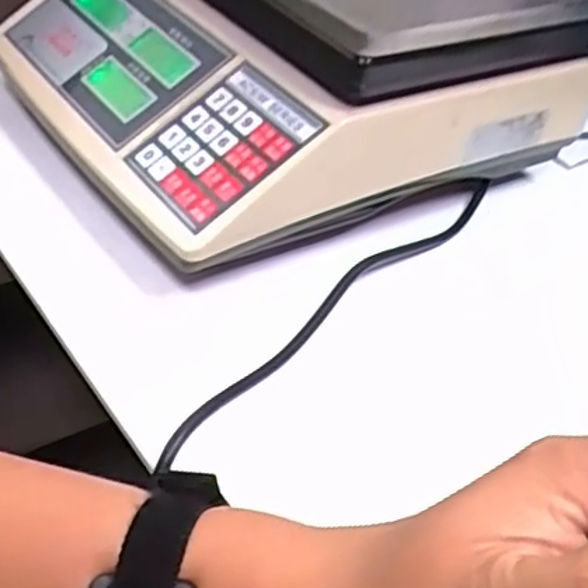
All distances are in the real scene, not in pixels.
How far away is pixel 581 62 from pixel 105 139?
29.6 centimetres

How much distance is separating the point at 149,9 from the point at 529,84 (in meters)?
0.242

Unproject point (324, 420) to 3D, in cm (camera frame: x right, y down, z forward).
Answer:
(2.0, 8.3, 53.9)

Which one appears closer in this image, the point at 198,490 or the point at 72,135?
the point at 198,490

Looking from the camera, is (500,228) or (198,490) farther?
(500,228)

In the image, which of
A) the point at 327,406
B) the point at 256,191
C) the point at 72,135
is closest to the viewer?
the point at 256,191

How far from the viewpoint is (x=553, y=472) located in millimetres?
223

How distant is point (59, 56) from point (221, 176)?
6.78 inches

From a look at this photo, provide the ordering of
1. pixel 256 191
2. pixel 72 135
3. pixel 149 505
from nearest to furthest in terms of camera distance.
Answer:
1. pixel 149 505
2. pixel 256 191
3. pixel 72 135

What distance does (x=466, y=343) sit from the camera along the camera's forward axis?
55.1 cm

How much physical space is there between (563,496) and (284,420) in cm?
32.8

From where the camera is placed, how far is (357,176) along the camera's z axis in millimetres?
442

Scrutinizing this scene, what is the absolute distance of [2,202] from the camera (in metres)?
0.627

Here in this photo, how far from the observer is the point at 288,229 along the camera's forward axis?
448 mm

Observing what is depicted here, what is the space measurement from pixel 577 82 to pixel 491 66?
3.35 inches

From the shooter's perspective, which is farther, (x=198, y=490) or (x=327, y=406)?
(x=327, y=406)

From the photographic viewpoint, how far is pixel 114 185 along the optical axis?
44.2 centimetres

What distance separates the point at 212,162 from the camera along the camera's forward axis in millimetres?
434

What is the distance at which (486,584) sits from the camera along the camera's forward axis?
0.197m

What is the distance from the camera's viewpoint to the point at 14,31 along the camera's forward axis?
0.536 metres

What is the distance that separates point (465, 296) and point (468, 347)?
3.5 centimetres

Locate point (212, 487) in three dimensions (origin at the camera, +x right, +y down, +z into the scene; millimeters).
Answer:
(-28, 66, 274)

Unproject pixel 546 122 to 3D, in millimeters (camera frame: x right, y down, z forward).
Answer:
(158, -107, 537)
